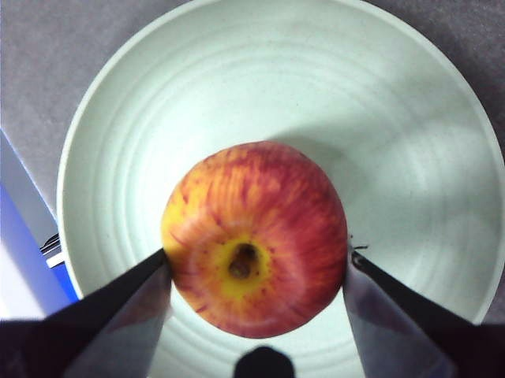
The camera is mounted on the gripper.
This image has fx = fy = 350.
Determine the physical width of the apple.
1) 58 mm
2) 161 mm
3) 115 mm
4) 82 mm
Answer: 1)
Depth to the green plate, please.
1) 163 mm
2) 440 mm
3) 268 mm
4) 723 mm
Answer: 1)
